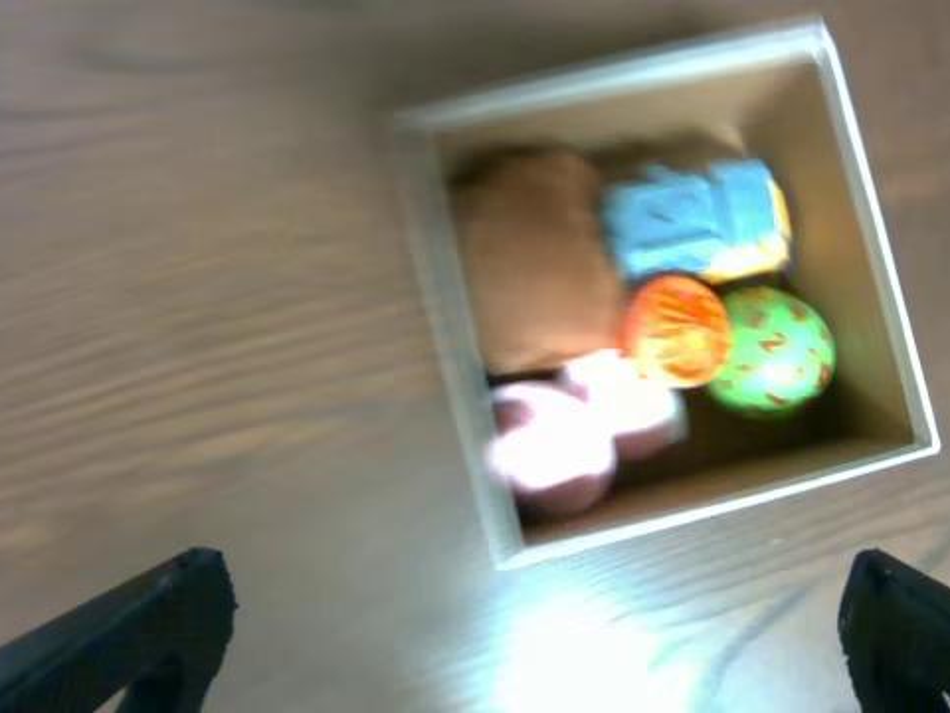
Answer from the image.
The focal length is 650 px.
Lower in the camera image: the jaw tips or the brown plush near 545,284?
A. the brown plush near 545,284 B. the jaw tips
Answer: B
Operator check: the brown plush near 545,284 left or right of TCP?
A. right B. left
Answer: A
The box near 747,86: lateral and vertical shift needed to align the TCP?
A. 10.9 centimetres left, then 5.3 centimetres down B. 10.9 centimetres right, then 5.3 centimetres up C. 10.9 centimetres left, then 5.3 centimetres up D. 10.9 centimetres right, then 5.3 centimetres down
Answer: B
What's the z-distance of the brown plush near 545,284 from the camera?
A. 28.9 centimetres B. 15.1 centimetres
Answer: A
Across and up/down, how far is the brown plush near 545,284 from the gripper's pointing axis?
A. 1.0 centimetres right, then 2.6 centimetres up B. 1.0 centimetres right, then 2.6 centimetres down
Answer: B
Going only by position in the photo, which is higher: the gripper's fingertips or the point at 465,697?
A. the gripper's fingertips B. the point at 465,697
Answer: A
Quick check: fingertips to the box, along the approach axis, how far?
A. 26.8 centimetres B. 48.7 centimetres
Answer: A
